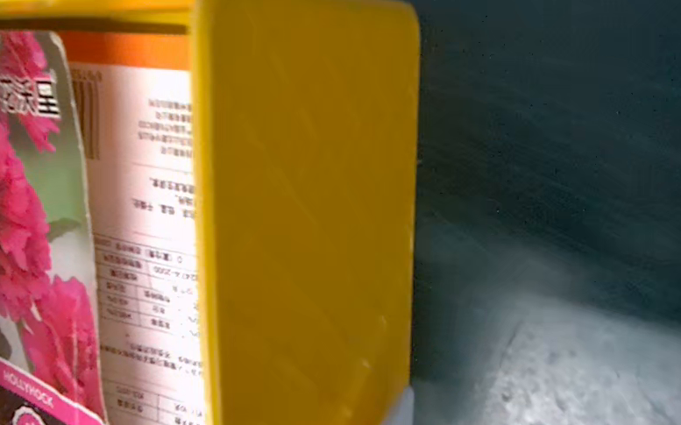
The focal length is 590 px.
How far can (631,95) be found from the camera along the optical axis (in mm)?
109

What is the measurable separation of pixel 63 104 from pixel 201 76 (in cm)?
9.6

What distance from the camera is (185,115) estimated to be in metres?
0.15

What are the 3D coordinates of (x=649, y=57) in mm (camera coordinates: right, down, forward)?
(55, -25, 106)

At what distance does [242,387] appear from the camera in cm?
9.1

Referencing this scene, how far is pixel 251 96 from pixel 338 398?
5.6cm

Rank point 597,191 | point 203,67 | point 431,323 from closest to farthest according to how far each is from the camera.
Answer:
1. point 203,67
2. point 597,191
3. point 431,323

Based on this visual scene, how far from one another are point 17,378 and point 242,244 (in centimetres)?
15.0

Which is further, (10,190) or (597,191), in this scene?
(10,190)

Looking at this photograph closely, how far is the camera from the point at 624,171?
11.1 centimetres

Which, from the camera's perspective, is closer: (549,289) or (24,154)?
(549,289)

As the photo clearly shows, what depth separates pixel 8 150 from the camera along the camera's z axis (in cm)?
17.3

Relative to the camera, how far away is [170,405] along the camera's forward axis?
0.17 m

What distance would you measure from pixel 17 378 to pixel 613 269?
185 mm

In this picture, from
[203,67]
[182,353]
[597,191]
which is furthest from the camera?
[182,353]

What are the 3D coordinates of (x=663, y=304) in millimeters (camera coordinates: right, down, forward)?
(62, 17, 112)

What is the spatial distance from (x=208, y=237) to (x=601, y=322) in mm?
82

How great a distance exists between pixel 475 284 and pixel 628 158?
0.129 feet

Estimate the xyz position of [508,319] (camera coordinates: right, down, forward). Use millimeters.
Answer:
(37, 22, 128)

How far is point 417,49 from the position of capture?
4.82 inches

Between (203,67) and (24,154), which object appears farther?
(24,154)

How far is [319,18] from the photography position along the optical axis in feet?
0.31

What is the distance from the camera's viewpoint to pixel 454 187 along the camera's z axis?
12.9 cm
